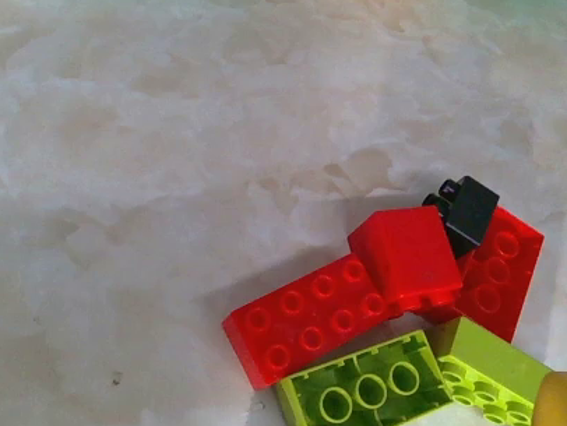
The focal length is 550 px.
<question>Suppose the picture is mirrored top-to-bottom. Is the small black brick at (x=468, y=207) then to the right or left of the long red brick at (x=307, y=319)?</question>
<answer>Right</answer>
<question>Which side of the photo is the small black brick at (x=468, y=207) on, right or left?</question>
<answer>Right</answer>
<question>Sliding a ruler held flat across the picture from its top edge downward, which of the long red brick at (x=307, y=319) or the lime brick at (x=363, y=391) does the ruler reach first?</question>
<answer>The long red brick</answer>
